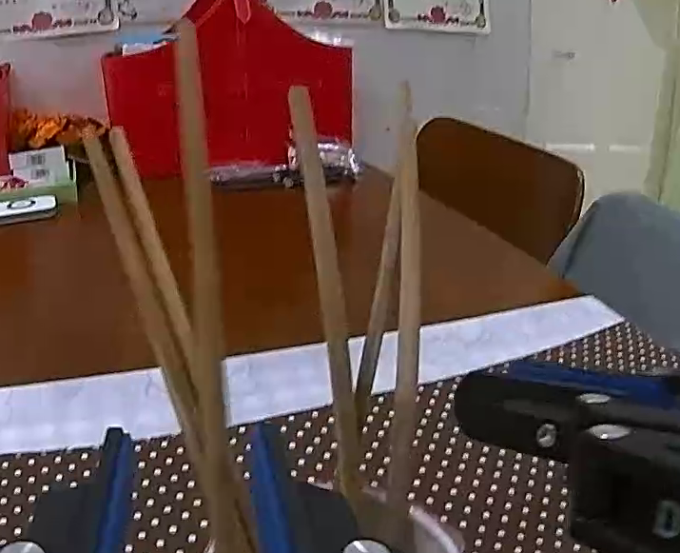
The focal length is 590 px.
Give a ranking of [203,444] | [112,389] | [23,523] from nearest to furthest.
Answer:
1. [203,444]
2. [23,523]
3. [112,389]

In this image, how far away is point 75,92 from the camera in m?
0.974

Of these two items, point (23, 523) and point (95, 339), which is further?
point (95, 339)

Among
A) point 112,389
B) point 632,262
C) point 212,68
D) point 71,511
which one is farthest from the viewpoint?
point 212,68

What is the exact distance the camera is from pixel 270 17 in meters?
0.875

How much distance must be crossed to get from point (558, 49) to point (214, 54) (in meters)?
1.088

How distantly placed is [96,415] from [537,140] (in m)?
1.404

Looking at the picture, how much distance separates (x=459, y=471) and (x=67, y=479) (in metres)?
0.243

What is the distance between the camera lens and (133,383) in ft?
1.311

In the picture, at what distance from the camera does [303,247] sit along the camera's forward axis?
2.183ft

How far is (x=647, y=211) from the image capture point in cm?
66.1

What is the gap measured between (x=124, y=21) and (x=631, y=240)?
2.989 ft

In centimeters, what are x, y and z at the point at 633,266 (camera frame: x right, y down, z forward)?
(36.7, -1.4, 65.9)

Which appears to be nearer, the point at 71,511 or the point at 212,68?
the point at 71,511

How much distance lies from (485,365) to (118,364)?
291mm

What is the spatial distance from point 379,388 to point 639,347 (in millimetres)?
271

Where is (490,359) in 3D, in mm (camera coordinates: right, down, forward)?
(127, 66, 473)

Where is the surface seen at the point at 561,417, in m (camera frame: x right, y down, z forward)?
(0.056, 0.033, 0.136)

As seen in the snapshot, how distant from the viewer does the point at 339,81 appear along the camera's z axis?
979 mm

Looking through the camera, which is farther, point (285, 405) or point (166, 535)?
point (285, 405)

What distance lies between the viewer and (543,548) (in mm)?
296

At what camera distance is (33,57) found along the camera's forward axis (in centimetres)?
91.4

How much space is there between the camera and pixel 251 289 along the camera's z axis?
56.0cm
